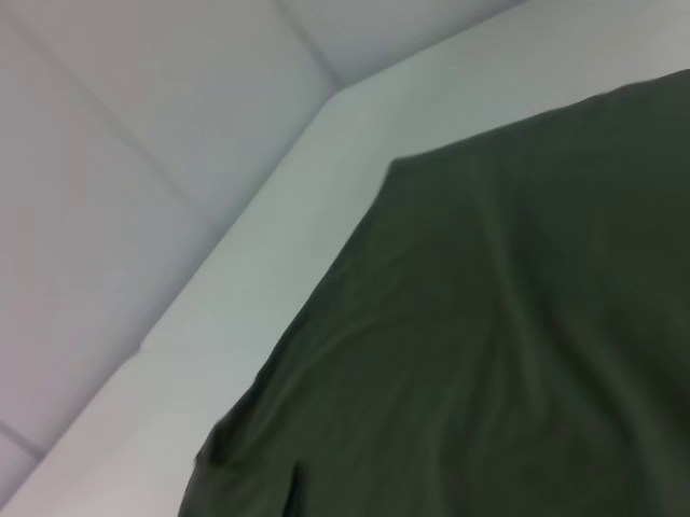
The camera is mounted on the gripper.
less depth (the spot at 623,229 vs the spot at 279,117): the spot at 623,229
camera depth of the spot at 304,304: 626 mm
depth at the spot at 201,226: 956 mm
